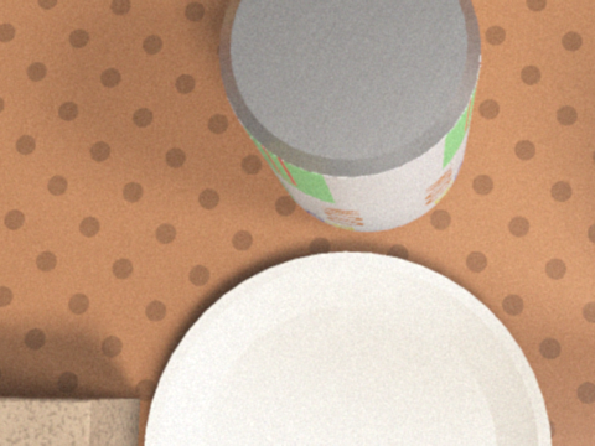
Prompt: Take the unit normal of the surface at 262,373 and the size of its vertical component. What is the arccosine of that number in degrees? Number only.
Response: 0

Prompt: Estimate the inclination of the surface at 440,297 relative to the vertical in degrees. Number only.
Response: 51

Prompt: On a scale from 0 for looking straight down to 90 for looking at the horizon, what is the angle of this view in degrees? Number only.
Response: 11

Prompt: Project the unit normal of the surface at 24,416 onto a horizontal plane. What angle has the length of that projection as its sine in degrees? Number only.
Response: 0

